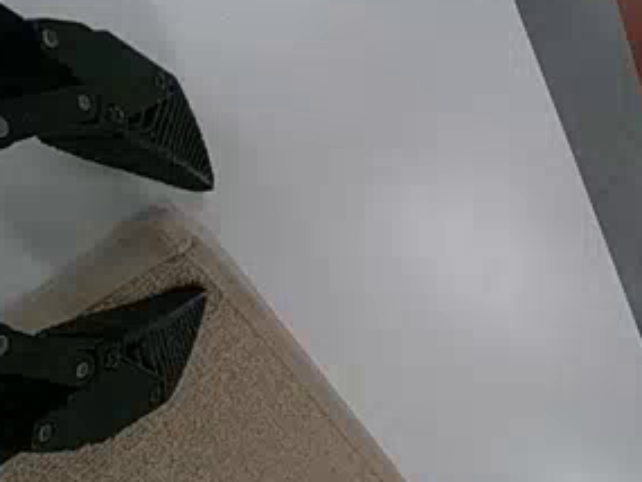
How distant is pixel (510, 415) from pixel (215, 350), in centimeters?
20.6 cm
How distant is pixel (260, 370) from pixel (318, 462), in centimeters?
5.9 cm
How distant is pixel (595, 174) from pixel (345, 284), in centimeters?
177.1 cm
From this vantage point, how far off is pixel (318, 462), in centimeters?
23.6 cm
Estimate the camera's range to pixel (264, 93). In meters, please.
0.210 m
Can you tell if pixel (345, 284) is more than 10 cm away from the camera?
yep
